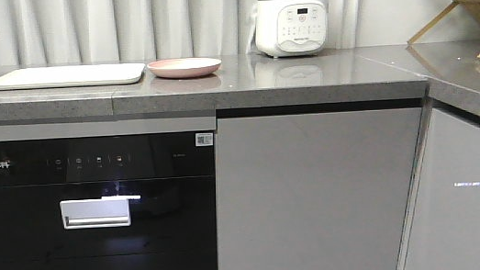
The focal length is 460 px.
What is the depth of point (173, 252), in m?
1.171
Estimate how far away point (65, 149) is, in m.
1.051
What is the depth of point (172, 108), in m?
1.002
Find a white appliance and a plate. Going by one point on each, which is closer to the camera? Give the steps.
White appliance: pixel (291, 22), depth ≈ 133.8 cm
Plate: pixel (187, 69), depth ≈ 112.3 cm
Comparison: 112.3 < 133.8
Closer: plate
